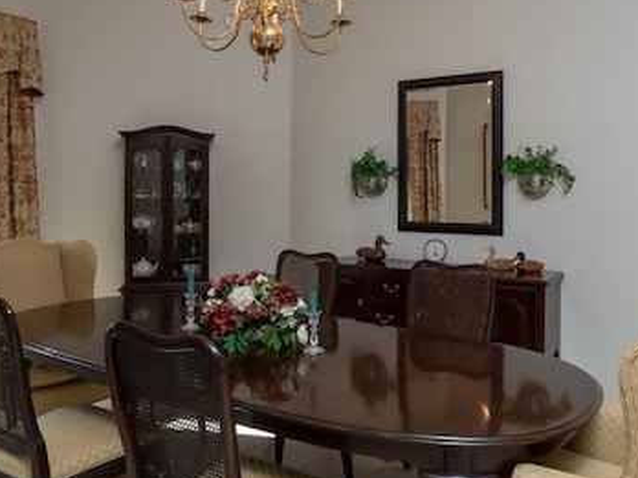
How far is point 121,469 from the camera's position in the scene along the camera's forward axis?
88.5 inches

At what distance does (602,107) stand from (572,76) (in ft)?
0.86

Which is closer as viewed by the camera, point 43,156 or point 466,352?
point 466,352

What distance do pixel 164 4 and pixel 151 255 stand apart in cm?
190

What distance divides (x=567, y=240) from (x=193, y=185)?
2.58 meters

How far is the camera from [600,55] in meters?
3.79

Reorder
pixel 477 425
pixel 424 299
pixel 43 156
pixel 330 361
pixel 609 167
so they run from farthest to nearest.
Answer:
pixel 43 156 > pixel 609 167 > pixel 424 299 > pixel 330 361 > pixel 477 425

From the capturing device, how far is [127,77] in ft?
15.5

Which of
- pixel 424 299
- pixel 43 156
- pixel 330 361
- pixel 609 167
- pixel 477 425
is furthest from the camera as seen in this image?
pixel 43 156

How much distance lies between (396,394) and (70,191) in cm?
351

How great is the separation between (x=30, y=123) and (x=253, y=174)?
1.65 meters

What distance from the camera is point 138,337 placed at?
5.19 feet

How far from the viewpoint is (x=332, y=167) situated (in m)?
4.86

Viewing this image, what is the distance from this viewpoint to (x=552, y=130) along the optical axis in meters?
3.96

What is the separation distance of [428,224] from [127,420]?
302 cm

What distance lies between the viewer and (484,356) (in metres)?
2.30

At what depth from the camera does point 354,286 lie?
4209 millimetres

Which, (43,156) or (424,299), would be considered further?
(43,156)

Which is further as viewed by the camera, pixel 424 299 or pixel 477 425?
pixel 424 299

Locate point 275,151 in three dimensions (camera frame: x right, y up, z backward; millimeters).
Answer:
(-343, 702, -5071)

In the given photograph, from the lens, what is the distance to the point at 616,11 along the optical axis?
3.72 m

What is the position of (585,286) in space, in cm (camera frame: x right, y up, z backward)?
(161, -28, -391)

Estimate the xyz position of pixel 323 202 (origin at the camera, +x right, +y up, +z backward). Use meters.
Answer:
(0.03, 0.29, -4.92)
